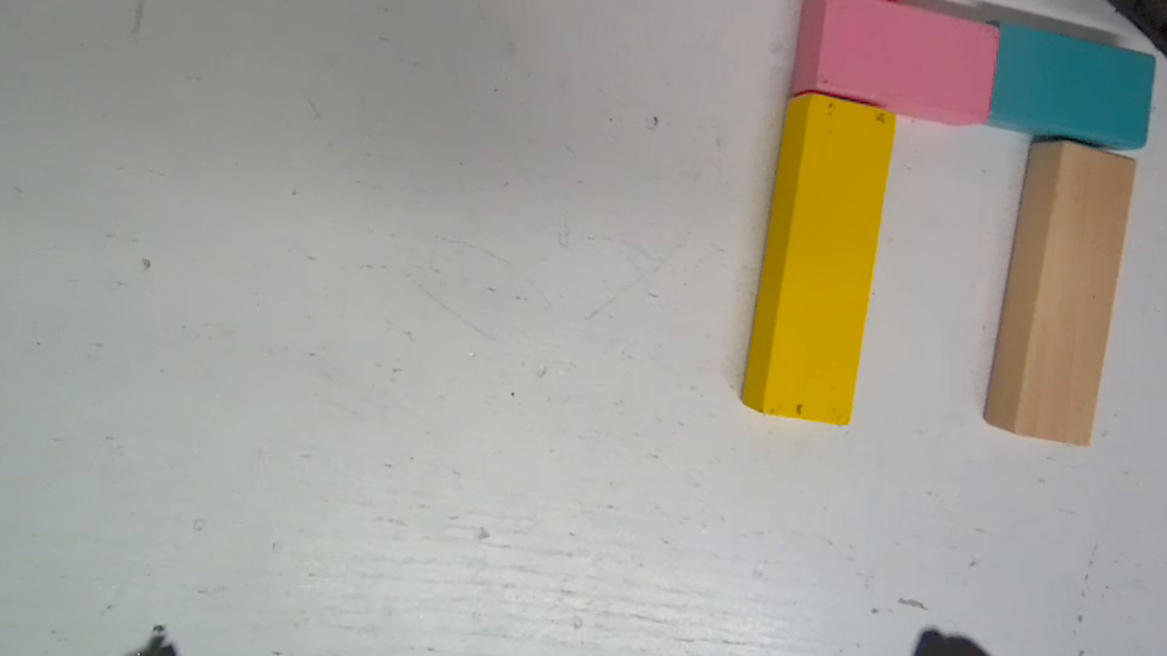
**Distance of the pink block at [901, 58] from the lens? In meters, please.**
0.236 m

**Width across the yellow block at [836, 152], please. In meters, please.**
0.032 m

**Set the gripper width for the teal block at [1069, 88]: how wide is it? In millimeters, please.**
29 mm

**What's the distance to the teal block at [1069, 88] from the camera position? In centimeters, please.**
24.9 cm

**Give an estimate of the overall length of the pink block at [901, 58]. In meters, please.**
0.062 m

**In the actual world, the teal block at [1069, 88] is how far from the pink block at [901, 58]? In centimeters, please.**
5.9 cm

